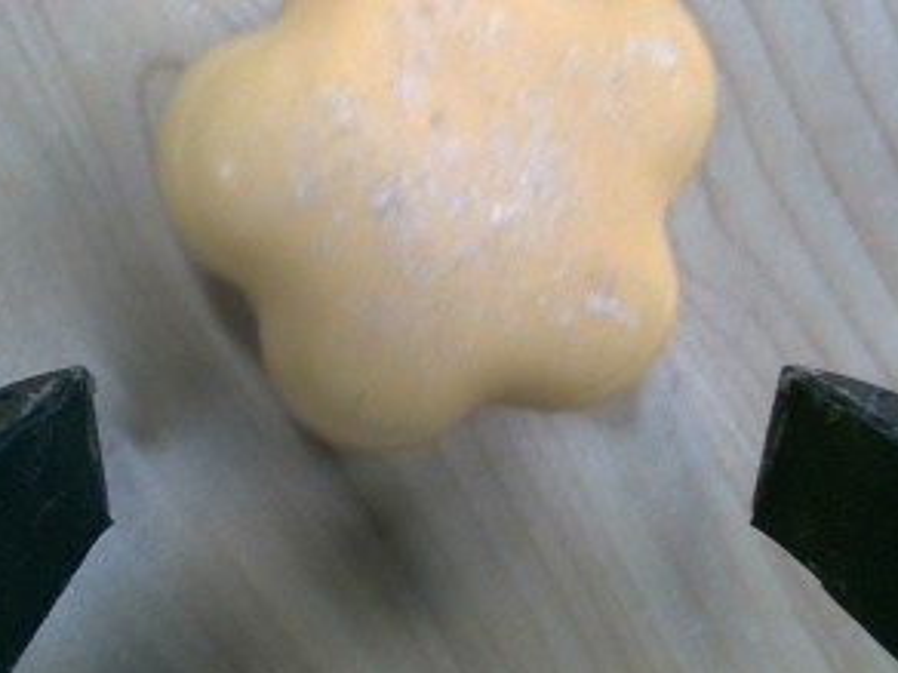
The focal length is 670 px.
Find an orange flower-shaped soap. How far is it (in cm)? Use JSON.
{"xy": [432, 152], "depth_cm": 7.0}
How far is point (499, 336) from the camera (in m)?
0.076
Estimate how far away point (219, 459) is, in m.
0.108
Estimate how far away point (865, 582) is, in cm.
7.3
